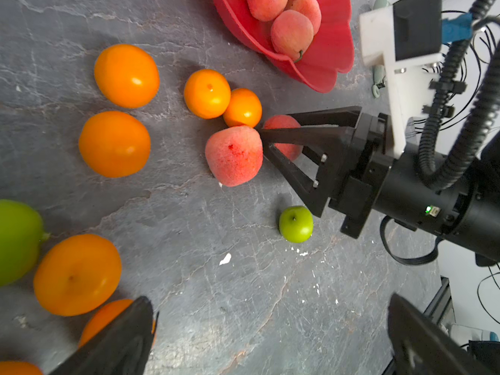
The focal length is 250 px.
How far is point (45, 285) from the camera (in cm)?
10.2
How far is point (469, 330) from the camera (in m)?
0.561
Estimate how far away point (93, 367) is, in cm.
6.4
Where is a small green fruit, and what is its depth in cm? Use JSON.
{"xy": [295, 219], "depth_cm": 22.4}
